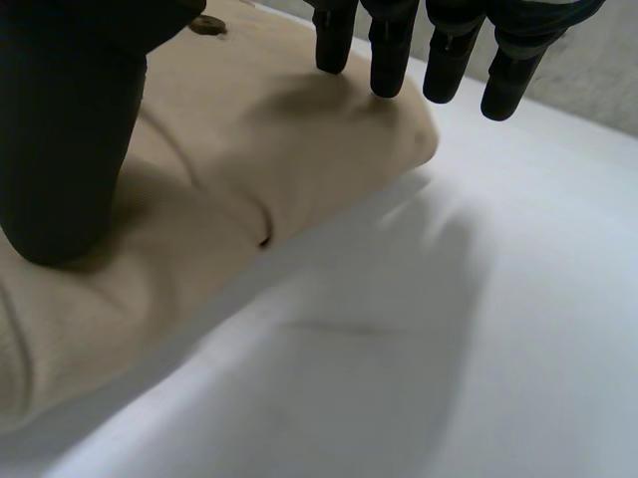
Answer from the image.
Question: For this image, is pixel (x=488, y=124) less than 20 centimeters away from the camera?
A) Yes
B) No
Answer: B

Question: camera to pixel (x=439, y=113) distance pls
A) 88 centimeters
B) 21 centimeters
C) 43 centimeters
D) 180 centimeters
Answer: C

Question: depth check: pixel (x=415, y=170) vs pixel (x=253, y=280), which is farther
A) pixel (x=253, y=280)
B) pixel (x=415, y=170)
Answer: B

